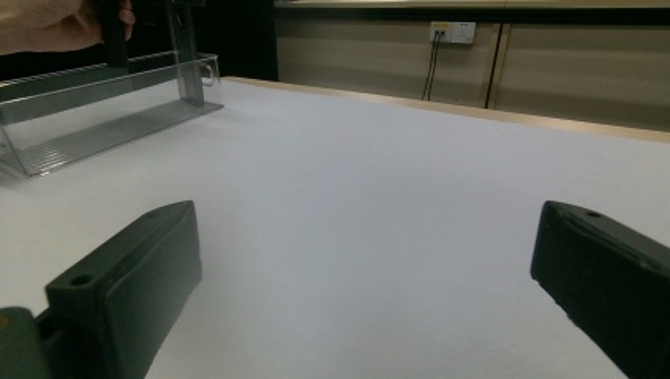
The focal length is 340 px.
Looking at this photo, what's the depth of the tray at (x=103, y=131)? Roughly is fine.
376 mm
Which one is closer to the lens, the panel at (x=190, y=71) or point (x=569, y=346), in this image?
point (x=569, y=346)
what's the real distance the tray at (x=103, y=131) to the panel at (x=190, y=71)
Roughly is fine.
131 mm
Estimate the real-world distance between point (x=193, y=49) and point (x=267, y=277). Roughly is fine.
400 mm
